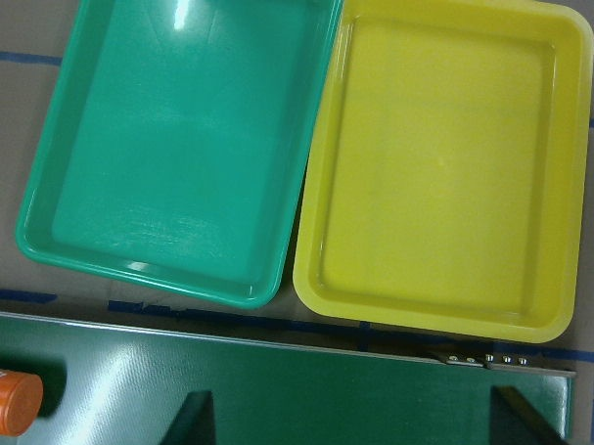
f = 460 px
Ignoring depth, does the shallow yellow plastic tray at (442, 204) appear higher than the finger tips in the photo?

Yes.

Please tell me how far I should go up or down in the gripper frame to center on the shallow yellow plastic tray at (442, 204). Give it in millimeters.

Shift 55 millimeters up.

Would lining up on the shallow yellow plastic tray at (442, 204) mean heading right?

yes

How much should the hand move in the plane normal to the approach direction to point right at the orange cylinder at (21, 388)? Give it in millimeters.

It's 234 millimeters to the left and 78 millimeters down.

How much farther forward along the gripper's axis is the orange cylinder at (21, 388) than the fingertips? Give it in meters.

Roughly 0.173 meters.

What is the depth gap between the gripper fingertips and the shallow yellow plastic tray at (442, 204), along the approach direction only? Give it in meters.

0.299 meters more.

